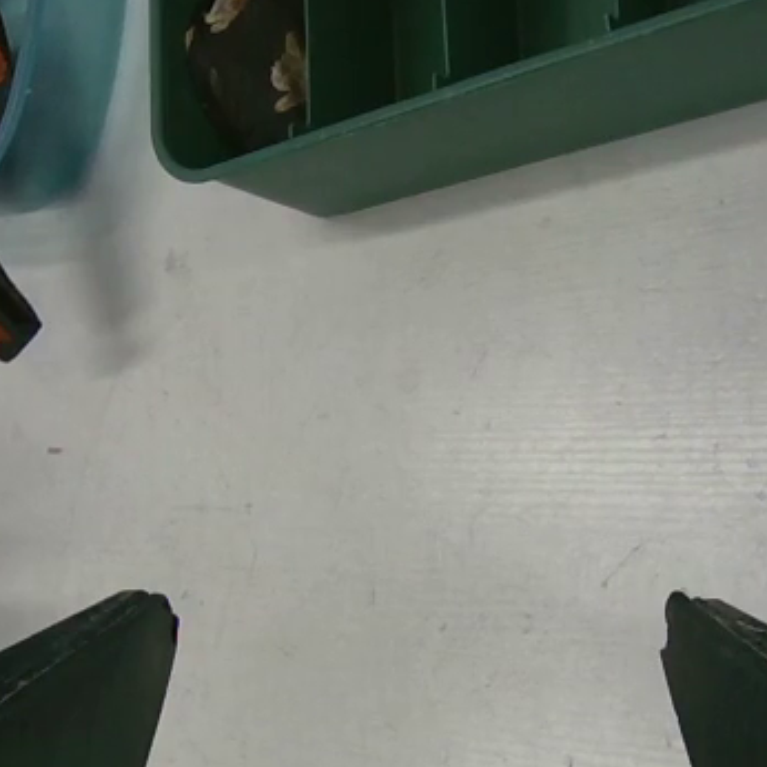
[request] Where does the dark roll @ 247,34 sit laterally compared with the fingertips? Give it in centimeters.
[reply] My estimate is 6.5 cm left.
[request] How far must you still advance to be level with the dark roll @ 247,34? Give it in centimeters.
[reply] Looks like 26.5 cm.
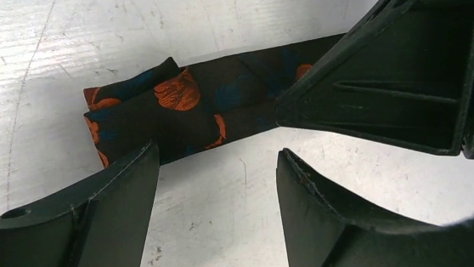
[request] Where does the small coil @ 149,116 sit laterally compared with the fingertips? Give it in centimeters.
[reply] My estimate is 3.7 cm left.
[request] How far must you still advance to be level with the small coil @ 149,116? Give it in centimeters.
[reply] Looks like 3.0 cm.
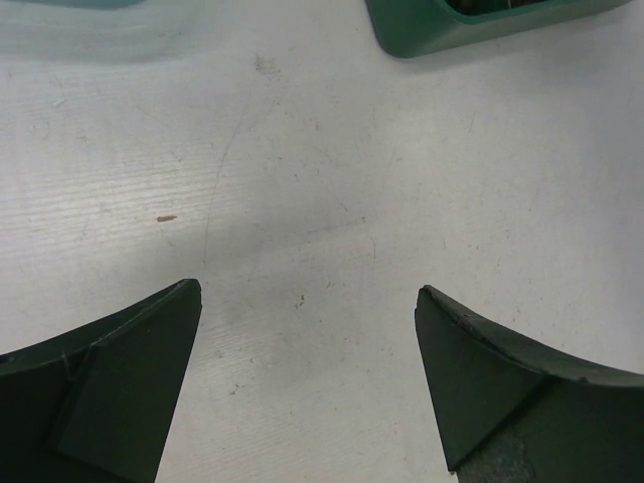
[request] Where does the tray @ 473,25 sit laterally compared with the fingertips? Give it in centimeters.
[reply] My estimate is 10.2 cm right.
[request] How far must you still advance to be level with the tray @ 473,25? Give it in centimeters.
[reply] Looks like 19.4 cm.
